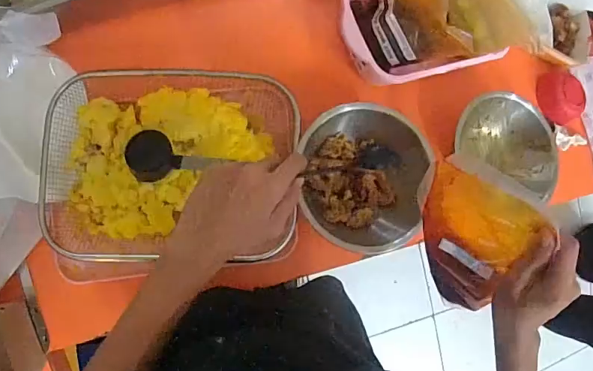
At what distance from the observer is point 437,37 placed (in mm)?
535

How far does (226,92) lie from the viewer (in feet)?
1.775

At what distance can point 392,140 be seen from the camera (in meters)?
0.588

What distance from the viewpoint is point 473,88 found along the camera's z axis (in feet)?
2.089

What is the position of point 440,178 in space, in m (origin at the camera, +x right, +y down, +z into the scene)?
(0.119, -0.008, 0.371)

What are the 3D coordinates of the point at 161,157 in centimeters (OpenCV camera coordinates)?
(-15.3, -3.6, 51.3)

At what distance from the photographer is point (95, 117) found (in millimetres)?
521

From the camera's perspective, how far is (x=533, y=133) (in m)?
0.602

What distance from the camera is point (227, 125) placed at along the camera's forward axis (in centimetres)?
54.4

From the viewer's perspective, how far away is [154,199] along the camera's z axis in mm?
529

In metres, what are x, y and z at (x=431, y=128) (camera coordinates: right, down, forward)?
(0.184, -0.083, 0.617)

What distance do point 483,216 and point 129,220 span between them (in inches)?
15.20

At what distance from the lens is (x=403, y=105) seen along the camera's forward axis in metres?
0.625
